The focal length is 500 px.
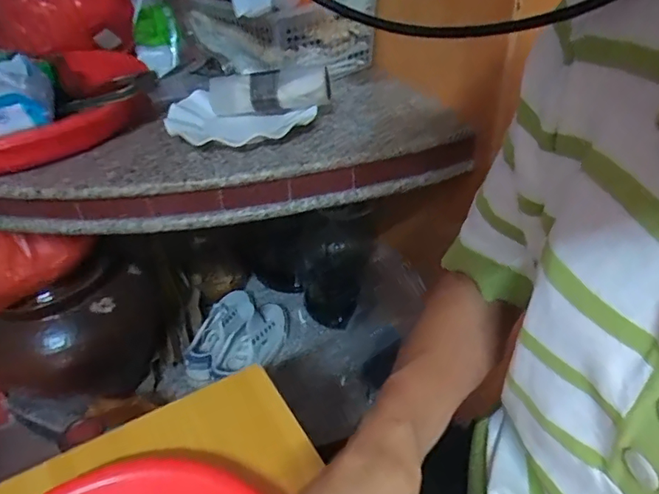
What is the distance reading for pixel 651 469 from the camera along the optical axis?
8.64 inches

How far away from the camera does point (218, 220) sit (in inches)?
22.49

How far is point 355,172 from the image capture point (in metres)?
0.56

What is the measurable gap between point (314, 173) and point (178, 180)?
0.481 ft

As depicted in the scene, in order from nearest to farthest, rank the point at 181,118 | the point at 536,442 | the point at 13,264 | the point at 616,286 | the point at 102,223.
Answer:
the point at 616,286, the point at 536,442, the point at 102,223, the point at 181,118, the point at 13,264

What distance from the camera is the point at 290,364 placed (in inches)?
38.91

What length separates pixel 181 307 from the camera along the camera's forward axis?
1.02 meters

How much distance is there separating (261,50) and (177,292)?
51.3 cm

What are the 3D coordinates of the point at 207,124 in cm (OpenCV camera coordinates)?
(-15.4, -15.6, 63.5)

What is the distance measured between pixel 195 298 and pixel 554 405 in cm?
87.2

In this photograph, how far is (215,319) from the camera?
996 millimetres

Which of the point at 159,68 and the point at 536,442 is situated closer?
the point at 536,442

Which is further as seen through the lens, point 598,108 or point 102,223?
point 102,223

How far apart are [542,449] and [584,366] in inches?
3.21

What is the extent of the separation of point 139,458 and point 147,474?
0.02m

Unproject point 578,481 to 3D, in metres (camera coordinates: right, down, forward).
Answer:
(0.135, 0.127, 0.271)

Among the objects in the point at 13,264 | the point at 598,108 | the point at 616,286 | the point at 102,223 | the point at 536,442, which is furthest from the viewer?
the point at 13,264

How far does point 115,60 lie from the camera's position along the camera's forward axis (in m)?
0.80

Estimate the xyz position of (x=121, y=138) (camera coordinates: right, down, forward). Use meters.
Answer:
(-0.255, -0.133, 0.615)

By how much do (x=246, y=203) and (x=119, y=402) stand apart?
51.0 centimetres

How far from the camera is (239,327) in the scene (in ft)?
3.21

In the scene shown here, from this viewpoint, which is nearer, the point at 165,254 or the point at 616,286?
the point at 616,286

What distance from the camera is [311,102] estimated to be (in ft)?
2.04
